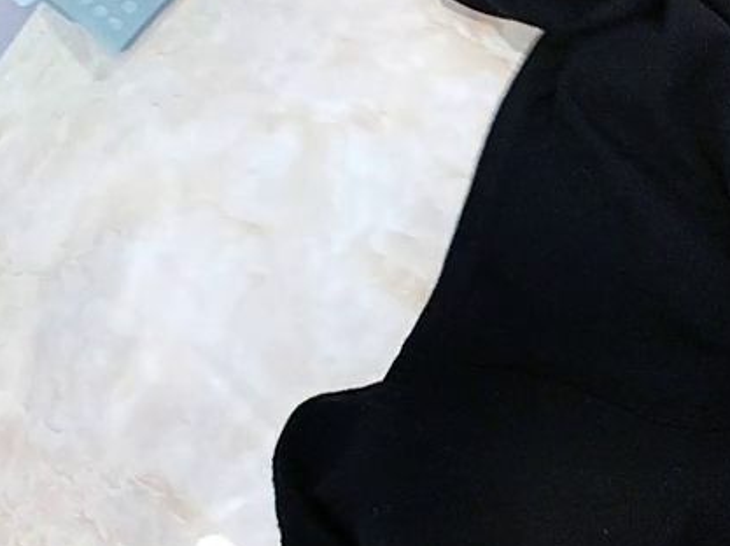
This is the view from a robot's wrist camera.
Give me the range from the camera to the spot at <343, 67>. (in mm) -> About 289 mm
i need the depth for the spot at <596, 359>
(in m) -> About 0.187 m
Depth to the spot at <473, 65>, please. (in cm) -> About 26.0 cm
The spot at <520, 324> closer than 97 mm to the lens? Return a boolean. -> False
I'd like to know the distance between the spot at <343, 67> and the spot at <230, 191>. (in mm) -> About 83 mm
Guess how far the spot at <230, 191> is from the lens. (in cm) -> About 29.2 cm
